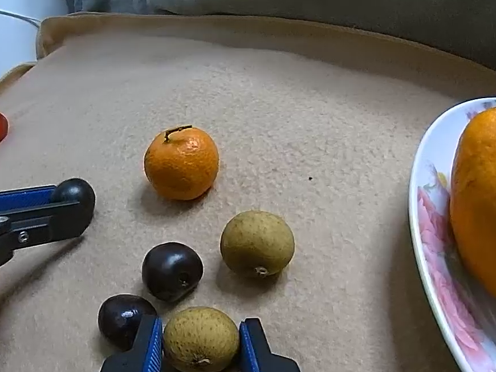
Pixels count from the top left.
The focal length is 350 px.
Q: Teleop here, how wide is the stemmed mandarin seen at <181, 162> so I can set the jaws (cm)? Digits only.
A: 3.6
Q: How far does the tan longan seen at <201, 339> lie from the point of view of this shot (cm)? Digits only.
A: 11.2
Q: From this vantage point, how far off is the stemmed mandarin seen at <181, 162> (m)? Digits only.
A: 0.157
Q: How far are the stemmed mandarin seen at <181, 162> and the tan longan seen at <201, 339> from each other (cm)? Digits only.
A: 8.1
